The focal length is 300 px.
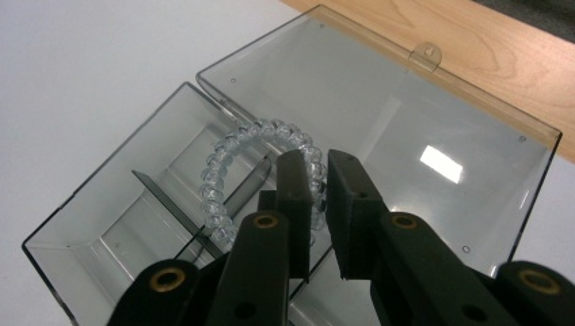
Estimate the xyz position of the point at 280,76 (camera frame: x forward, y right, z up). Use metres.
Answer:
(0.213, -0.005, 0.062)

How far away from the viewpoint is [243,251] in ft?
0.202

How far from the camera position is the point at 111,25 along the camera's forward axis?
0.254 m

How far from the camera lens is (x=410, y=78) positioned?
0.199 m

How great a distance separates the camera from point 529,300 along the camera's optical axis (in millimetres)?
50

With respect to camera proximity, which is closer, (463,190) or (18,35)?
(463,190)

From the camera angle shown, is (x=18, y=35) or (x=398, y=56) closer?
(x=398, y=56)

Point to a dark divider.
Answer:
[171,204]

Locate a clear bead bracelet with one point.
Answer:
(219, 169)

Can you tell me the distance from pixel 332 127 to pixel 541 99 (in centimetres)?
14.7

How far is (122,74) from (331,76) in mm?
166

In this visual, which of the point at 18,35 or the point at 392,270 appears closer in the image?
the point at 392,270

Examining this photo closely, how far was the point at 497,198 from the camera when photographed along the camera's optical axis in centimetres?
16.8

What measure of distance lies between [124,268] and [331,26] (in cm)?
22.0

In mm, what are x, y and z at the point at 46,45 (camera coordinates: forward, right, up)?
(256, -210, 103)

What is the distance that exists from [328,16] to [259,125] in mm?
162

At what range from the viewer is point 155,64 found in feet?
0.769

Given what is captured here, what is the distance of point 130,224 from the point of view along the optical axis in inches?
7.57

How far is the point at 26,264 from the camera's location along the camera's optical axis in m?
0.194
